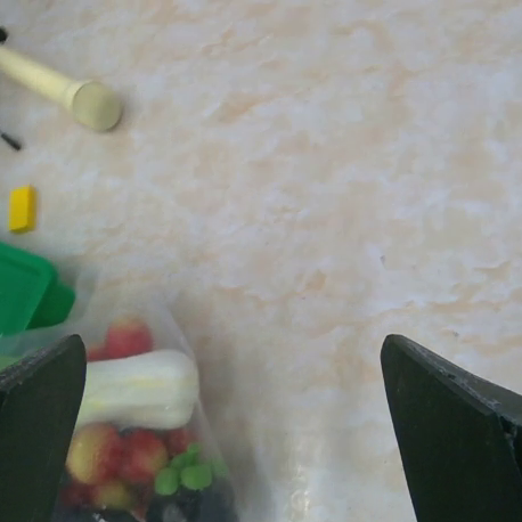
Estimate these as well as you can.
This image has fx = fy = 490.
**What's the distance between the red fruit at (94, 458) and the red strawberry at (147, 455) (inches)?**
approx. 1.4 inches

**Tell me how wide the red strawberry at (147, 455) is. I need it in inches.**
approx. 1.1 inches

